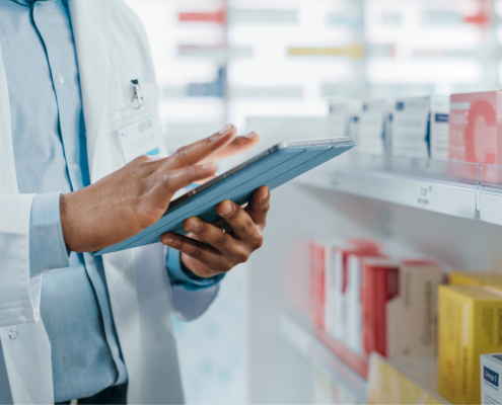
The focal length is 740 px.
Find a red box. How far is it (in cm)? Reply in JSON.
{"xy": [317, 281], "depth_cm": 115.9}
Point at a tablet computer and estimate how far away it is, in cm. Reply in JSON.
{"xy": [239, 185], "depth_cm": 63.2}
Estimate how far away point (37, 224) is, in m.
0.613
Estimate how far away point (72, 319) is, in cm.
79.1
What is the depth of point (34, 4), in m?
0.818
